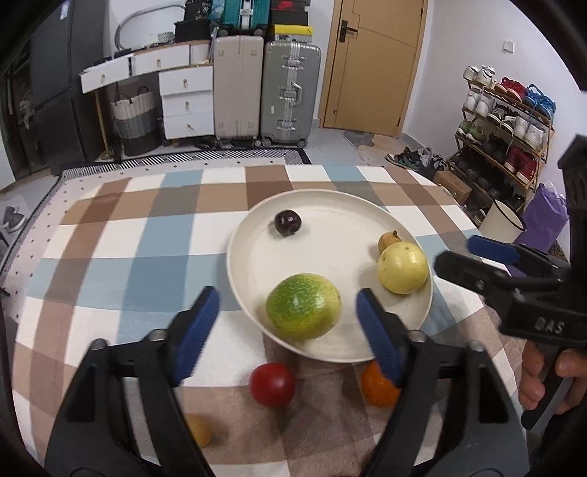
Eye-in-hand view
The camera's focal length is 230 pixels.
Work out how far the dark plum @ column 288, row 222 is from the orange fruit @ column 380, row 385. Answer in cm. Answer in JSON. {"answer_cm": 16.9}
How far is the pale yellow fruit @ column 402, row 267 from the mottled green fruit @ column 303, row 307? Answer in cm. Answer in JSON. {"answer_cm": 9.4}
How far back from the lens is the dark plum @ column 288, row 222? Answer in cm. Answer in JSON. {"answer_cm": 22.6}
